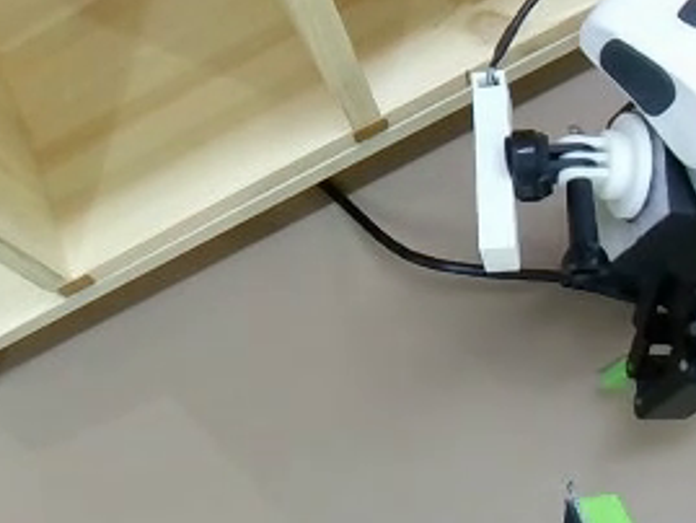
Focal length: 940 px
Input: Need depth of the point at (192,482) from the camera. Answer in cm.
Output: 53.6 cm
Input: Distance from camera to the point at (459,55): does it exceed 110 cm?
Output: No
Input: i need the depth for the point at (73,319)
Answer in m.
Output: 0.589 m
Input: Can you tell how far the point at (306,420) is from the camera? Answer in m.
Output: 0.534 m
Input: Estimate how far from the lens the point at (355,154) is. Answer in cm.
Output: 53.1 cm
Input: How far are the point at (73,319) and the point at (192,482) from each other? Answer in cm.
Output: 13.8 cm
